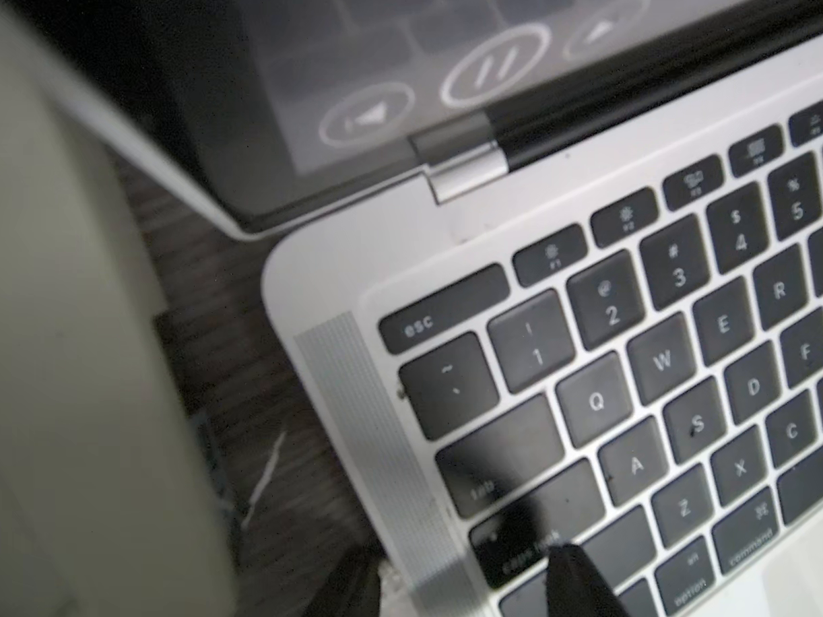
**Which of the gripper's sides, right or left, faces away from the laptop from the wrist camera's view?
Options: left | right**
left

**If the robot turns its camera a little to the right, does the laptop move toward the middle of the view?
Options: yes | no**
yes

